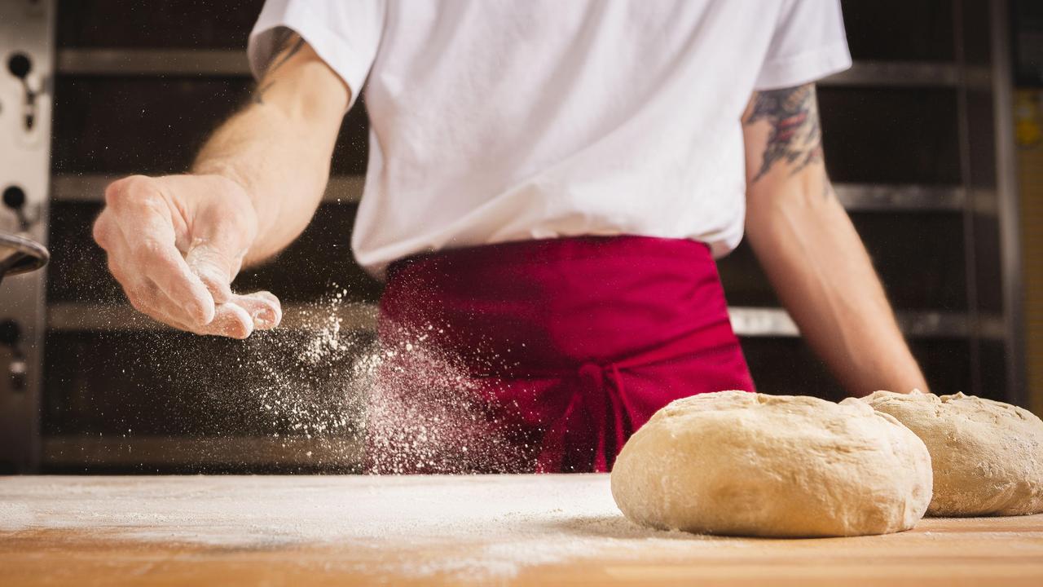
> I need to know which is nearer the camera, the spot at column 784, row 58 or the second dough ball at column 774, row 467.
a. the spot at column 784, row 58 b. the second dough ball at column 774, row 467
b
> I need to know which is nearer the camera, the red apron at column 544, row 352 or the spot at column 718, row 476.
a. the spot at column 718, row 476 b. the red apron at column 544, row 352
a
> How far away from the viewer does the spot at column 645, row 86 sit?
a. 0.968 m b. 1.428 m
b
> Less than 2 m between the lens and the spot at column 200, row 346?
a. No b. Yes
b
